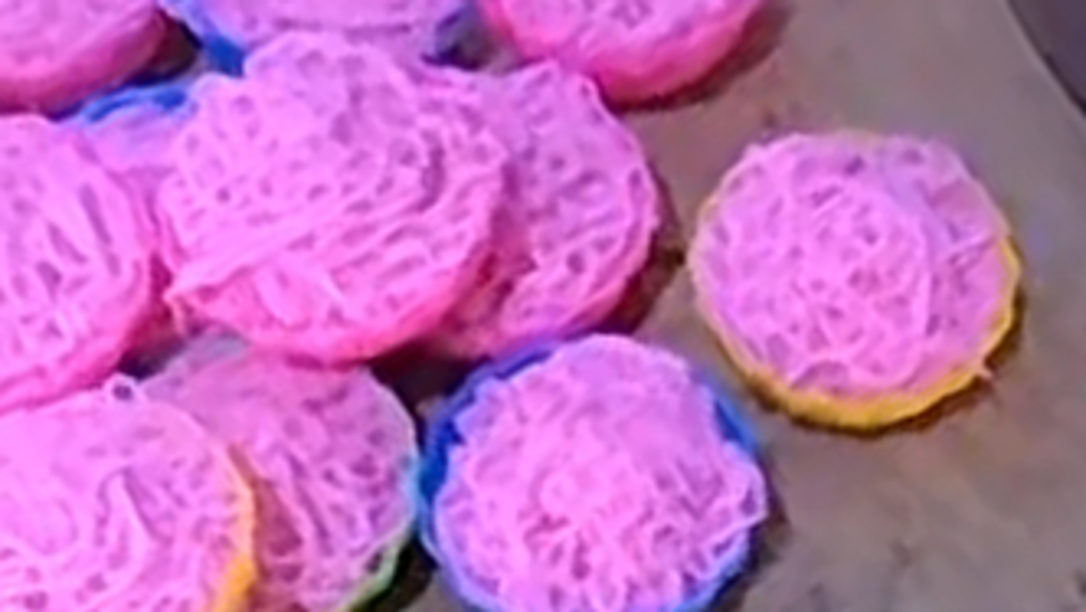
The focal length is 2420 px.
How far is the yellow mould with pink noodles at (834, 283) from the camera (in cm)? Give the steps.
Opposite edges: (690, 281), (1023, 281)
Actual size ≈ 6.5 cm
Size in pixels = 1023 - 690 = 333 px
Depth = focal length × actual size / size in pixels = 2420 × 6.5 / 333 = 47.2 cm
